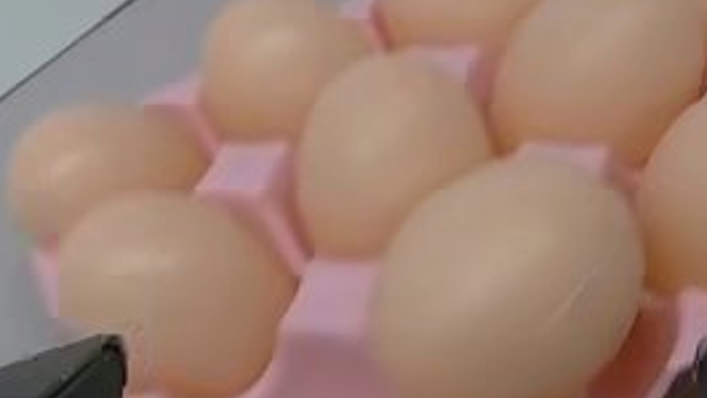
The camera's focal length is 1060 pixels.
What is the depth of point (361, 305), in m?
0.18
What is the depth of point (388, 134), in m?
0.19
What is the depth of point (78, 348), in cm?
9.8
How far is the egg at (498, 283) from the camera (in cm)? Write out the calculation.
Actual size ~ 3.9 cm
Edge pixels: (416, 207), (594, 373)
Size in the image = sqrt((594 - 416)**2 + (373 - 207)**2) = 243 px
Distance = focal length * actual size / size in the image = 1060 * 3.9 / 243 = 17.0 cm
